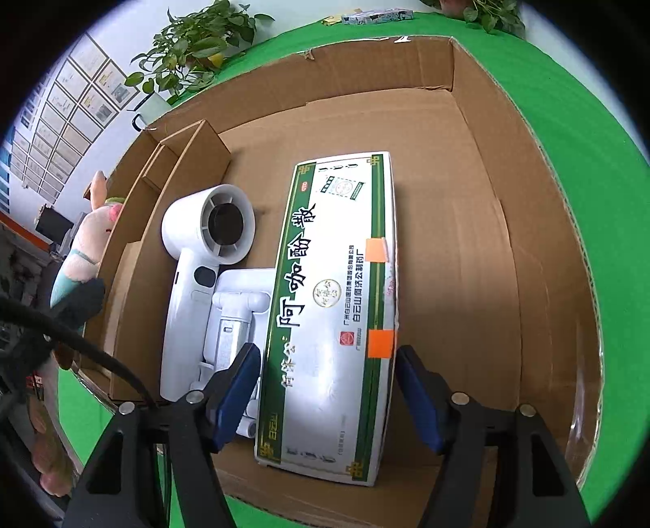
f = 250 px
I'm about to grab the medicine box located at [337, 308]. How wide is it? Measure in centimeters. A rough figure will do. Maybe 6 centimeters.
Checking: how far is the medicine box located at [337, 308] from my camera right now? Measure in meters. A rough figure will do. About 0.11 meters from the camera.
